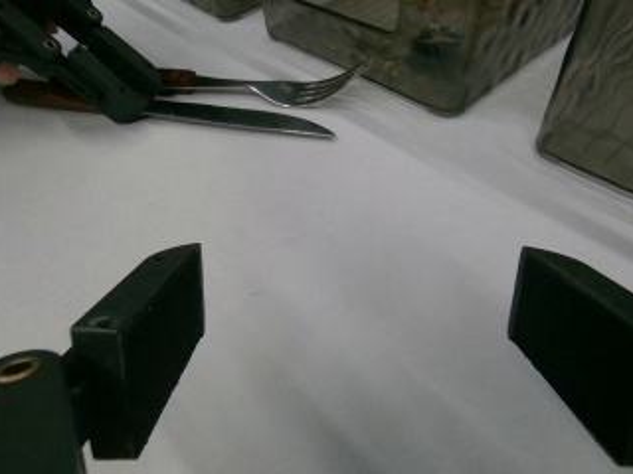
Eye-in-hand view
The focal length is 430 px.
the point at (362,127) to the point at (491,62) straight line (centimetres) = 6.8
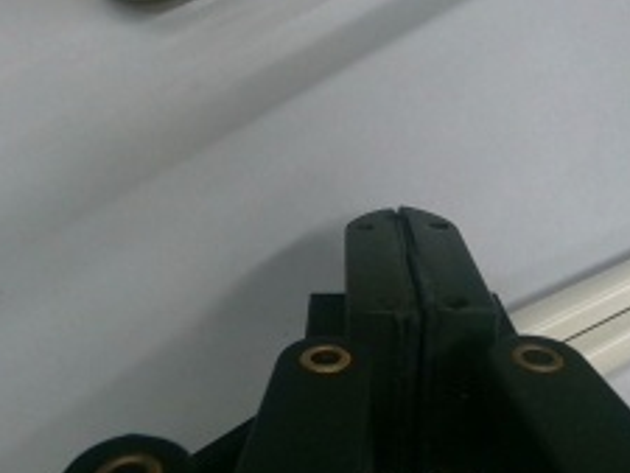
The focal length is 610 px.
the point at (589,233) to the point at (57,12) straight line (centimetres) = 11.9
